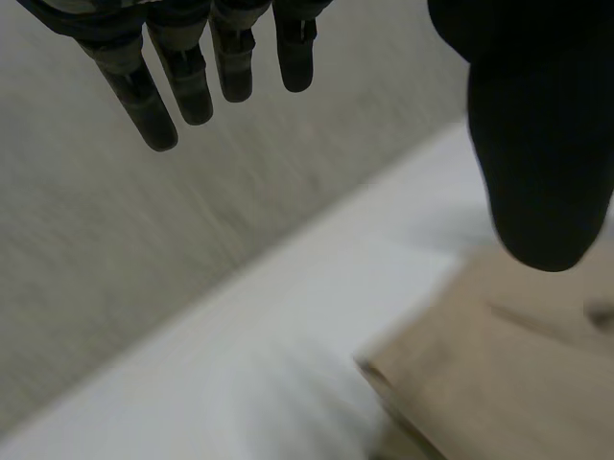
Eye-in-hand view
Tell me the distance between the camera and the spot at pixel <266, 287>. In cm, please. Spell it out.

Sixty-four centimetres.

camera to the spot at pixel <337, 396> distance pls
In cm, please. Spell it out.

Forty-two centimetres.

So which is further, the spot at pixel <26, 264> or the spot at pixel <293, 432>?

The spot at pixel <26, 264>.

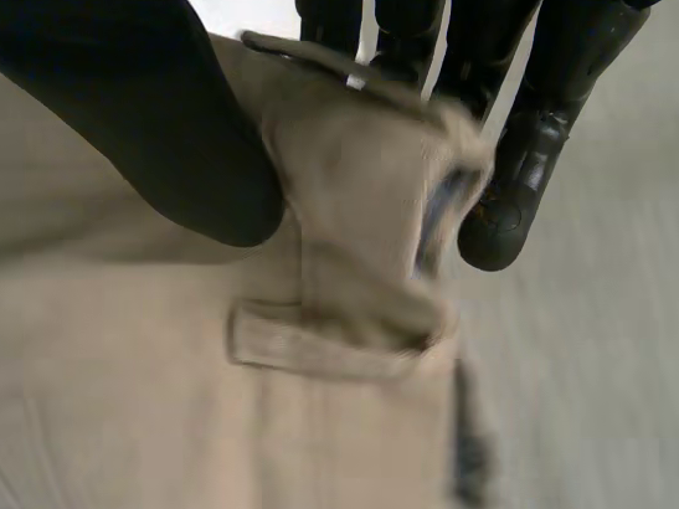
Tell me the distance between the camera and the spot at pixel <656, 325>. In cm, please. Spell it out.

Fifty-five centimetres.

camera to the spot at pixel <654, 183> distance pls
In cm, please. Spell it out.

Fifty-seven centimetres.

